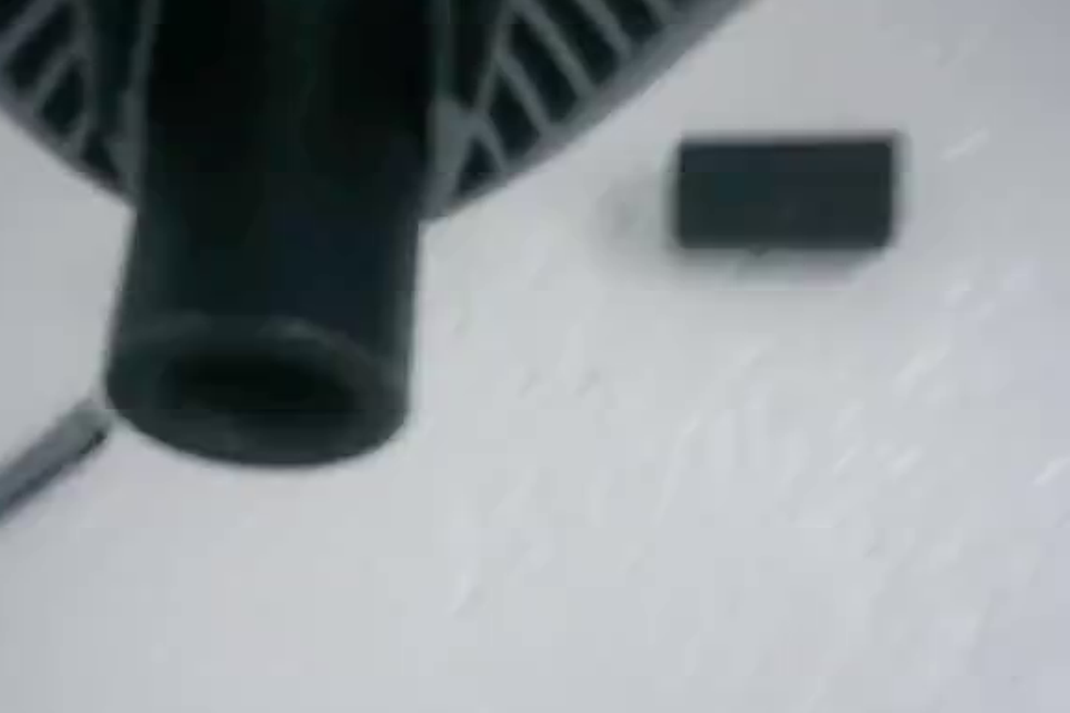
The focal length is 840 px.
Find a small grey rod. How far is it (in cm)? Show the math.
Location: (36, 465)
Opposite edges: (24, 446), (53, 482)
Size in the image = sqrt((53 - 24)^2 + (482 - 446)^2) = 46 px
Physical size ≈ 1.4 cm
Depth = focal length * physical size / size in the image = 840 * 1.4 / 46 = 25.6 cm
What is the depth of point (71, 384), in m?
0.255
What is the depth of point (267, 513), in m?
0.270
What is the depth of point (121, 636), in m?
0.266
